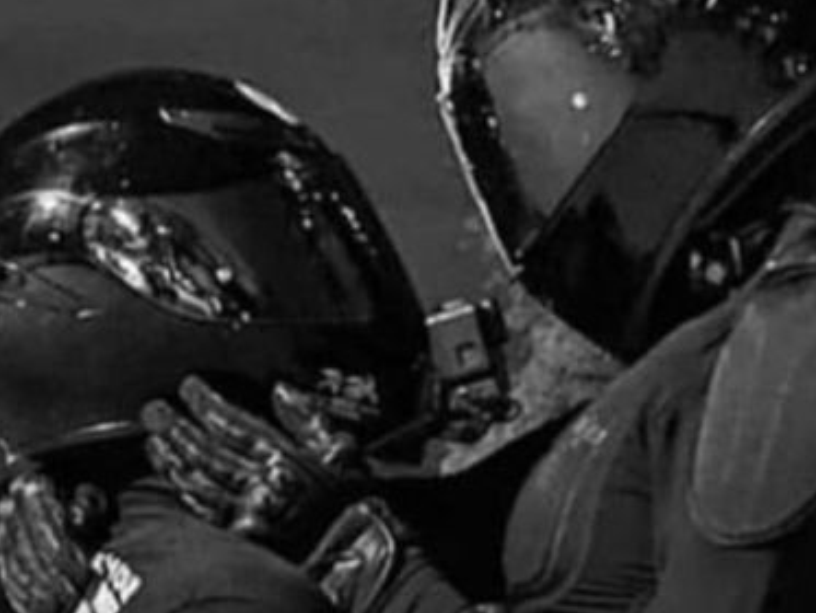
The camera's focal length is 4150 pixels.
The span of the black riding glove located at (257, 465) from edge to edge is 10 cm.
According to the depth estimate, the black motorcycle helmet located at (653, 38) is 277 cm from the camera.
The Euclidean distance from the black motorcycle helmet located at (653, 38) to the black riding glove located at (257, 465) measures 39 cm.
